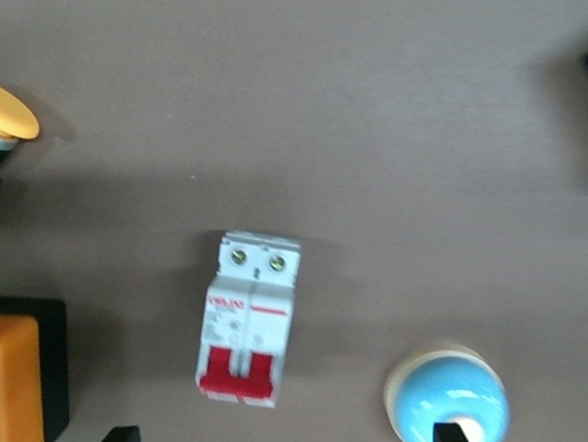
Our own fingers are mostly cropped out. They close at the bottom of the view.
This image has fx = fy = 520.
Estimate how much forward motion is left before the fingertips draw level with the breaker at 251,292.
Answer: About 62 mm
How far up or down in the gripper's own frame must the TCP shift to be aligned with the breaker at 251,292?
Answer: 34 mm up
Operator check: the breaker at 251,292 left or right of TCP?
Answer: Left
